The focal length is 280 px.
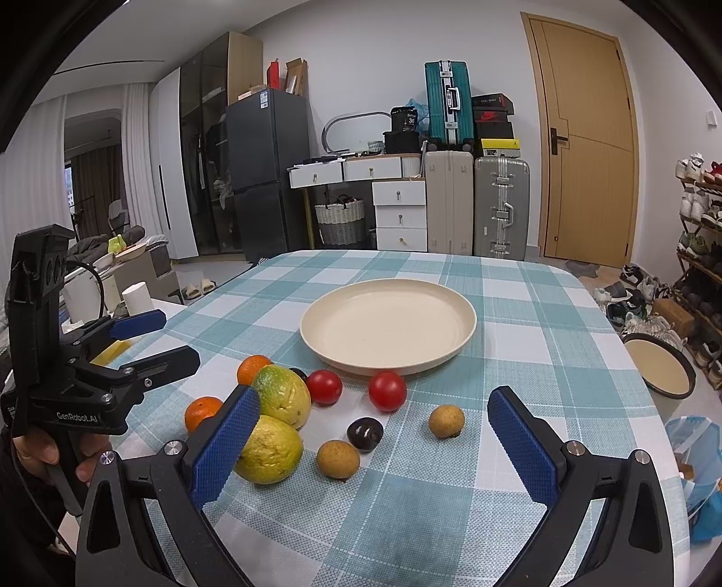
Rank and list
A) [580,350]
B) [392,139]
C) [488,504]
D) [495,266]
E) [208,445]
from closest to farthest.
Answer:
[208,445], [488,504], [580,350], [495,266], [392,139]

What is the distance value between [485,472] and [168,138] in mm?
3995

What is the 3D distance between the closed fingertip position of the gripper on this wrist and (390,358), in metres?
0.146

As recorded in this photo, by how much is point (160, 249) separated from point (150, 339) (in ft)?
5.154

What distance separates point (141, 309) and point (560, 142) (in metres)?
2.869

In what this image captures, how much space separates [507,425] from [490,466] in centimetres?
10.3

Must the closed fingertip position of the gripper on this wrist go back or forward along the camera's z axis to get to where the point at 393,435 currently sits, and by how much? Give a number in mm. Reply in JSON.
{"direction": "forward", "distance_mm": 65}

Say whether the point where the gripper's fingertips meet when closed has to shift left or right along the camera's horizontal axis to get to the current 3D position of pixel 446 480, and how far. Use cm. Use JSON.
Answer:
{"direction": "right", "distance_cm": 4.7}

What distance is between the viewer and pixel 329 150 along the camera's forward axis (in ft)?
7.197

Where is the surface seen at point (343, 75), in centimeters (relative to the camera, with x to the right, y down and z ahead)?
(-28.3, -216.0, 182.2)

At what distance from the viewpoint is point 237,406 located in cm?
8.8

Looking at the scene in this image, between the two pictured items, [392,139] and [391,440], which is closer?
[391,440]

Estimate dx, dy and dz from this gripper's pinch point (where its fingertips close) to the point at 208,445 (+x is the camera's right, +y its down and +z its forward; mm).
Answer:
(-50, 3, -65)

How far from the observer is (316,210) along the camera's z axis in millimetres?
2072

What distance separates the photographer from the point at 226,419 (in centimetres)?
7.9

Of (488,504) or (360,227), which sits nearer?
(488,504)

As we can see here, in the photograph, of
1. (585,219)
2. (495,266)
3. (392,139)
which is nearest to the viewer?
(495,266)

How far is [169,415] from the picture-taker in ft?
0.682

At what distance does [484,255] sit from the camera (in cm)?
175.7

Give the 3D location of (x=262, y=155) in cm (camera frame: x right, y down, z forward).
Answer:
(-95.1, -133.6, 194.2)

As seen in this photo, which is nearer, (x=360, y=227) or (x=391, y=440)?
(x=391, y=440)

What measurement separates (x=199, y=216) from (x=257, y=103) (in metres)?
1.662

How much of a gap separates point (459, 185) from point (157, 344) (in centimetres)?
178.5

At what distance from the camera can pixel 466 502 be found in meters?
0.137

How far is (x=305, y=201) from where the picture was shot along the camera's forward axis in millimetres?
2199

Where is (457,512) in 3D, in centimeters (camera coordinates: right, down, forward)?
(5.1, 12.3, 13.1)

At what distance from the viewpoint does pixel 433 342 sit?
292mm
